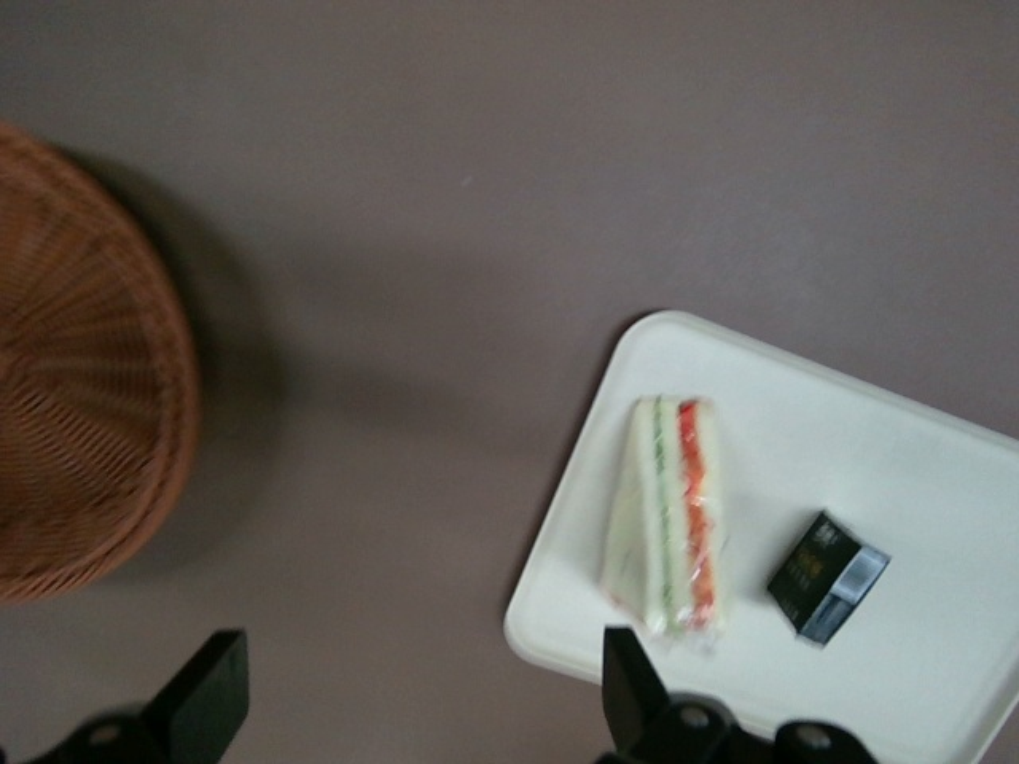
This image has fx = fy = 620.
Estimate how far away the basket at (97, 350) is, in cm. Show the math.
True size ≈ 23.0 cm
Edges: (99, 187), (99, 575)
Size in the image = 575 - 187 = 388 px
Depth = focal length · true size / size in the image = 620 · 23.0 / 388 = 36.8 cm
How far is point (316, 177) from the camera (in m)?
0.377
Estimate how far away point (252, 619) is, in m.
0.449
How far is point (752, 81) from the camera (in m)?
0.364
